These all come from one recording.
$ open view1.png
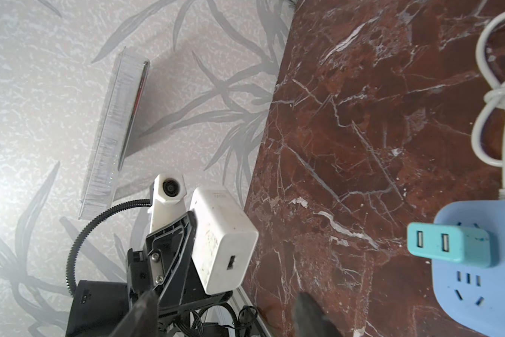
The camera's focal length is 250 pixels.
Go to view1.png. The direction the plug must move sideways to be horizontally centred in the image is left.
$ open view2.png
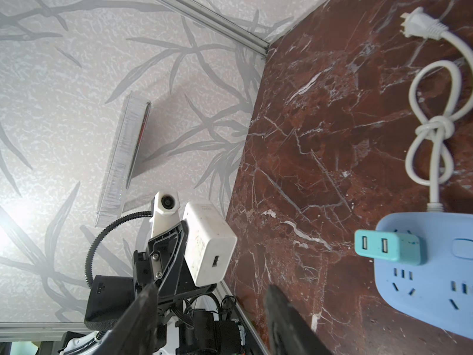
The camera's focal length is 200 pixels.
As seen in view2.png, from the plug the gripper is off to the left.
